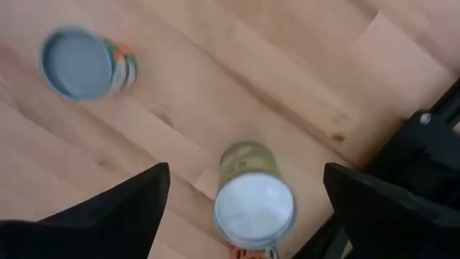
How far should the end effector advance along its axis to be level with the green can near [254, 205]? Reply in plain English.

The gripper's remaining advance to be level with the green can near [254, 205] is 2.2 in.

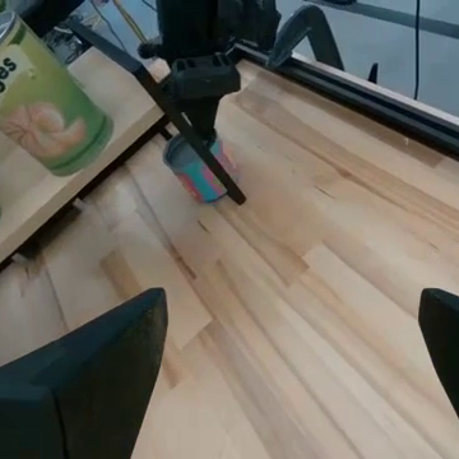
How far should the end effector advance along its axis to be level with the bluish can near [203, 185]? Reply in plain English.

The gripper's remaining advance to be level with the bluish can near [203, 185] is 13.1 in.

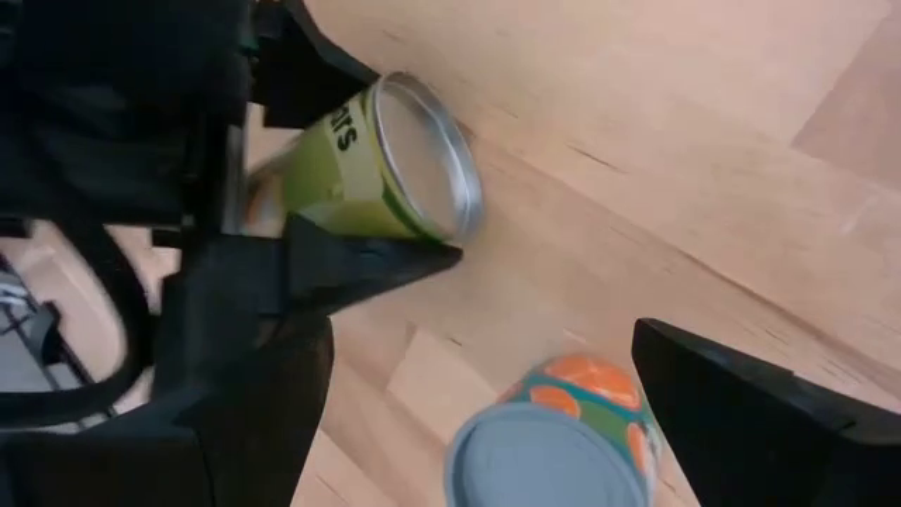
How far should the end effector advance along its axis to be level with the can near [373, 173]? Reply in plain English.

The gripper's remaining advance to be level with the can near [373, 173] is 2.1 in.

